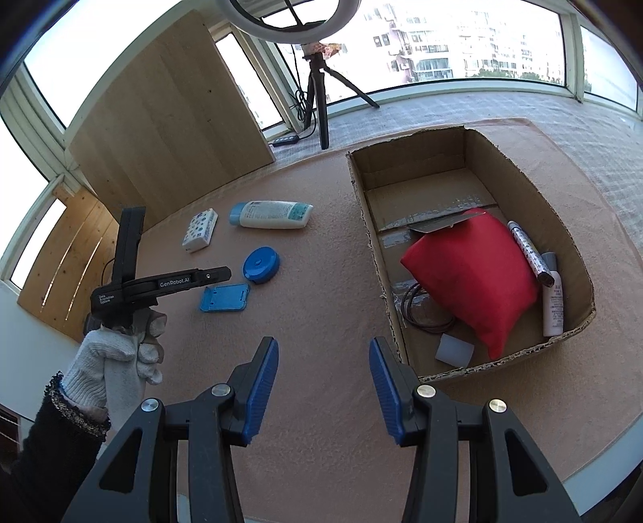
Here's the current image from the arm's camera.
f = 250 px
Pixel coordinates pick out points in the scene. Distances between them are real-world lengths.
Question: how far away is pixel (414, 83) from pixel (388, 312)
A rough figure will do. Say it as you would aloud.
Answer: sixty-one centimetres

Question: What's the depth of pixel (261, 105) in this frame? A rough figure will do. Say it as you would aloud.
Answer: forty-nine centimetres

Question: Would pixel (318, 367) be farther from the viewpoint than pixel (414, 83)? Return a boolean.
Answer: false

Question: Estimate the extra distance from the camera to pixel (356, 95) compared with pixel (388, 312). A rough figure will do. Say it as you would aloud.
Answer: thirty-three centimetres

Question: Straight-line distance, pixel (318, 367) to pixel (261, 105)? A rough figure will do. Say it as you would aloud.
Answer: sixty centimetres

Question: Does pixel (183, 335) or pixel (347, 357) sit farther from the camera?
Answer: pixel (183, 335)

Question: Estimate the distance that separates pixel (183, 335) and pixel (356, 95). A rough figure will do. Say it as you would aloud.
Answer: sixty-two centimetres

